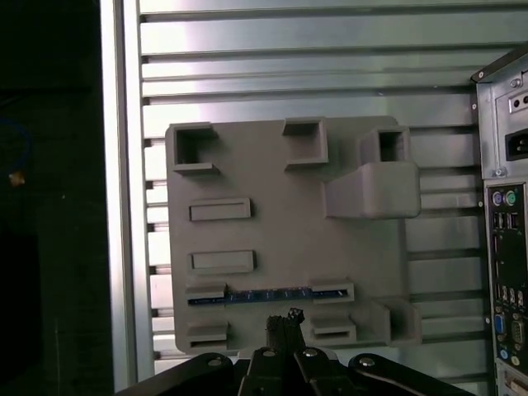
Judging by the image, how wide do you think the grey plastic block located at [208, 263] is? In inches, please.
0.7 inches

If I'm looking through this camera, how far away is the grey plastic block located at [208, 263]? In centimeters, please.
28.9 centimeters

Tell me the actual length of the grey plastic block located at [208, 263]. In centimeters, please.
5.6 centimeters

